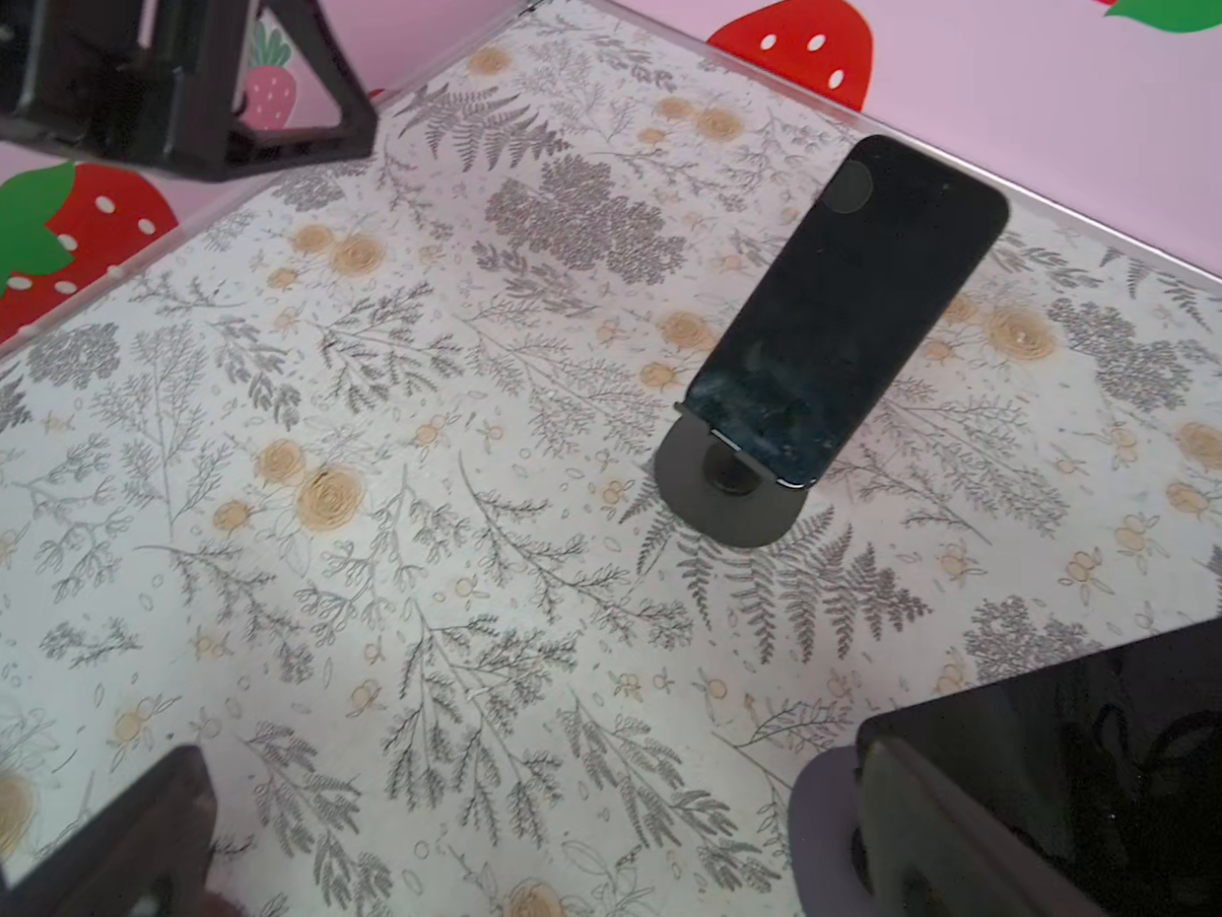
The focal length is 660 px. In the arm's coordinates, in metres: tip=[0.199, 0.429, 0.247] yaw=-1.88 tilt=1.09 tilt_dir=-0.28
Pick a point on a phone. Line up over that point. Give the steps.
Phone: at (899, 230)
Going straight down, the gripper lands at: (565, 882)
Error right in the picture ≈ 0.153 m
Error up in the picture ≈ 0.221 m
Picture right, in the arm's axes = (cos(yaw), sin(yaw)) = (cos(-1.88), sin(-1.88)) = (-0.304, -0.953)
Picture up, in the arm's axes = (-sin(yaw), cos(yaw)) = (0.953, -0.304)
Move = error right × picture right + error up × picture up = 0.153 × (-0.304, -0.953) + 0.221 × (0.953, -0.304) = (0.164, -0.213) m
New position = tip + move = (0.199, 0.429) + (0.164, -0.213) = (0.363, 0.216) m
Length of the move = √(0.164² + (-0.213)²) = 0.269 m
Lined up before moving (within 0.02 m)? 0.269 ≥ 0.02, so no
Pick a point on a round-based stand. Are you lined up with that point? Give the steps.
Round-based stand: at (715, 492)
Going straight down, the gripper lands at: (565, 882)
Error right in the picture ≈ 0.087 m
Error up in the picture ≈ 0.172 m
Picture right, in the arm's axes = (cos(yaw), sin(yaw)) = (cos(-1.88), sin(-1.88)) = (-0.304, -0.953)
Picture up, in the arm's axes = (-sin(yaw), cos(yaw)) = (0.953, -0.304)
Move = error right × picture right + error up × picture up = 0.087 × (-0.304, -0.953) + 0.172 × (0.953, -0.304) = (0.137, -0.135) m
New position = tip + move = (0.199, 0.429) + (0.137, -0.135) = (0.336, 0.294) m
Length of the move = √(0.137² + (-0.135)²) = 0.192 m
Lined up (within 0.02 m)? 0.192 ≥ 0.02, so no
